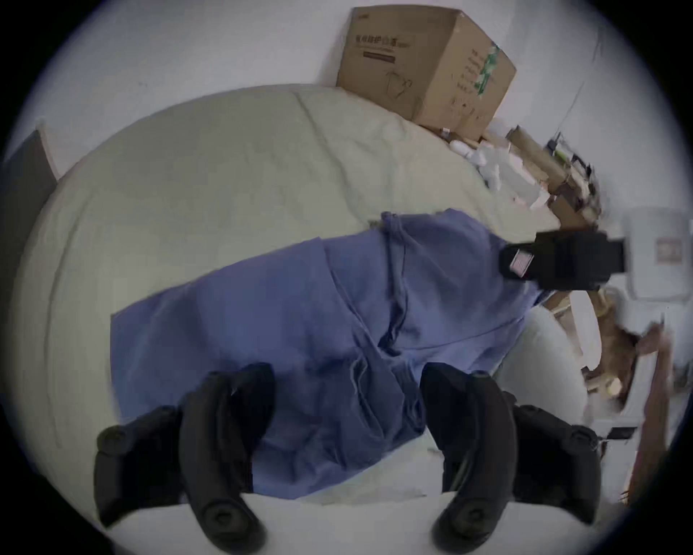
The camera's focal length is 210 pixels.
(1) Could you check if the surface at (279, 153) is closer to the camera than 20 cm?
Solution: no
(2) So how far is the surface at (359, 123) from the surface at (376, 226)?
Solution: roughly 34.1 cm
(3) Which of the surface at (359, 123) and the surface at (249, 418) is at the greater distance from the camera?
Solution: The surface at (359, 123) is more distant.
